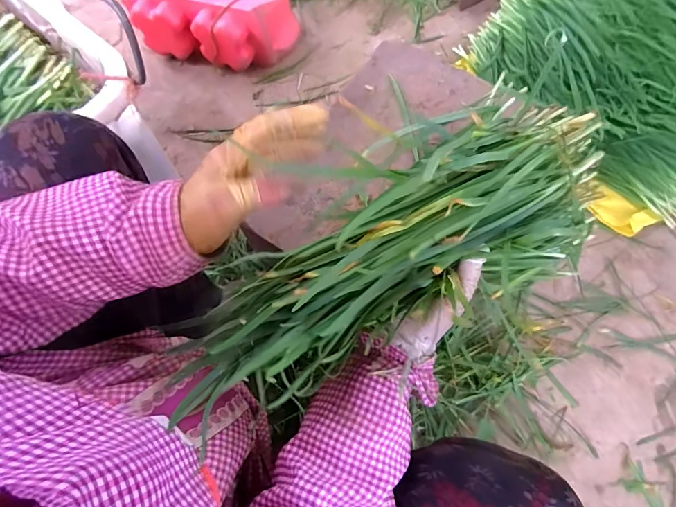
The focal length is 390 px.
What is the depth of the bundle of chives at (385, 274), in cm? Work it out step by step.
Opposite edges: (185, 368), (598, 163)
True size ≈ 40.2 cm
Apparent size = sqrt((598 - 185)^2 + (368 - 163)^2) = 461 px
Depth = focal length * true size / apparent size = 390 * 40.2 / 461 = 34.0 cm
